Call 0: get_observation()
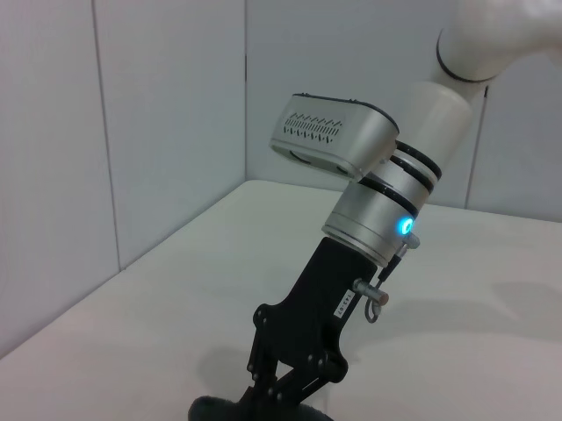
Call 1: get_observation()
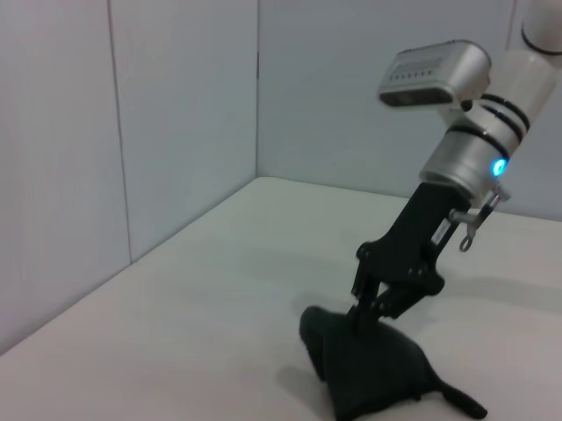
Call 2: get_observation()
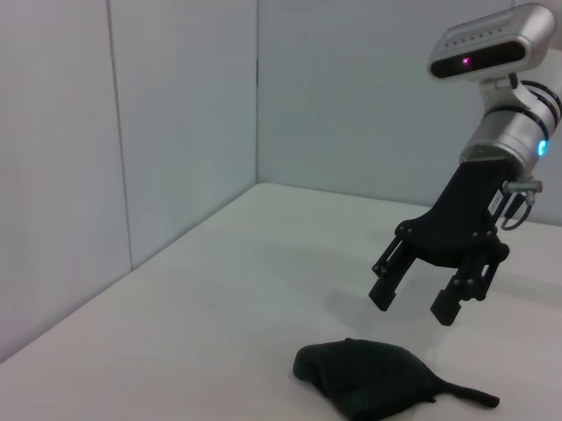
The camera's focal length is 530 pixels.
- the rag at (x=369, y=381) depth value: 18.4 inches.
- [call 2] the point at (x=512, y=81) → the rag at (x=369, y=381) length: 11.5 inches.
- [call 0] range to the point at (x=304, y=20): 34.0 inches.
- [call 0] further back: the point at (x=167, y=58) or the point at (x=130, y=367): The point at (x=167, y=58).
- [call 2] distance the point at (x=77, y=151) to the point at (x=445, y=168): 23.2 inches.
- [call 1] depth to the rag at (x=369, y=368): 17.4 inches.
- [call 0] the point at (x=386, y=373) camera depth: 20.0 inches.
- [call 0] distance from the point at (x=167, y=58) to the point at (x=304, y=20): 10.9 inches.
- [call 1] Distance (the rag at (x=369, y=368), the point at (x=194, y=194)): 17.1 inches.
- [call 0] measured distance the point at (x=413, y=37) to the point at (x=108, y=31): 18.2 inches.
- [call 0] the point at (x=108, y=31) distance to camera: 22.6 inches.
